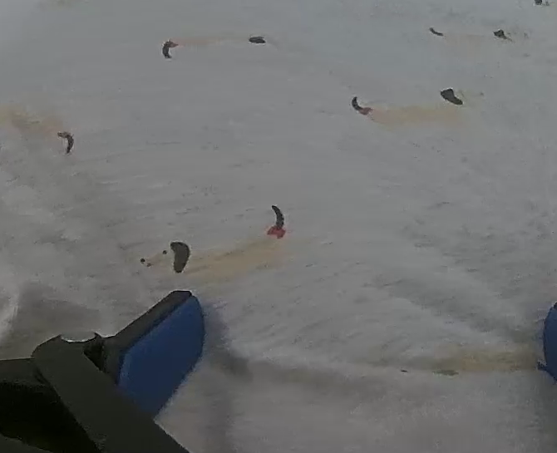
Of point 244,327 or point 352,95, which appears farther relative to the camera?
point 352,95

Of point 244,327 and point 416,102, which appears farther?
point 416,102

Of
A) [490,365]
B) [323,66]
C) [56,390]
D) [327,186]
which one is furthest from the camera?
[323,66]

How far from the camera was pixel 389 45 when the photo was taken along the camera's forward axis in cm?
20.9

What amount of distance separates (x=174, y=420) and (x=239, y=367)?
0.71 inches

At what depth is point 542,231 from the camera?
0.148 m

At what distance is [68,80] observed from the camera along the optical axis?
19.6 cm

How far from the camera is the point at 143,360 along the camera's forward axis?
0.354 feet

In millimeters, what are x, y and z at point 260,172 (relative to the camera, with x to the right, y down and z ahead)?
(-5, -14, 164)

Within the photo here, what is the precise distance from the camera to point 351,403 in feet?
0.402

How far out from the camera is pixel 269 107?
0.183 metres

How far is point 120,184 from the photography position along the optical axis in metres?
0.161

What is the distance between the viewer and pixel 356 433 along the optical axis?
0.118m

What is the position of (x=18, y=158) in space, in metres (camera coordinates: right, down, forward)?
(-0.075, -0.018, 0.167)

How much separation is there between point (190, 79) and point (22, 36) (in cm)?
8.0

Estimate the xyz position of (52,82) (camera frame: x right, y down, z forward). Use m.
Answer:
(-0.076, -0.046, 0.195)

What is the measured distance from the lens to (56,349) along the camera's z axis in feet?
0.322

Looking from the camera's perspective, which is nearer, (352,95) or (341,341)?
(341,341)

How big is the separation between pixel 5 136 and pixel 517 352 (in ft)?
0.498

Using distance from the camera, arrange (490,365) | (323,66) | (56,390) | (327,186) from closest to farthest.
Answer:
(56,390), (490,365), (327,186), (323,66)

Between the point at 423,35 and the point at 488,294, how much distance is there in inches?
4.56

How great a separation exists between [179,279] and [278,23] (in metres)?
0.119

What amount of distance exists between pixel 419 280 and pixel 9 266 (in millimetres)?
97
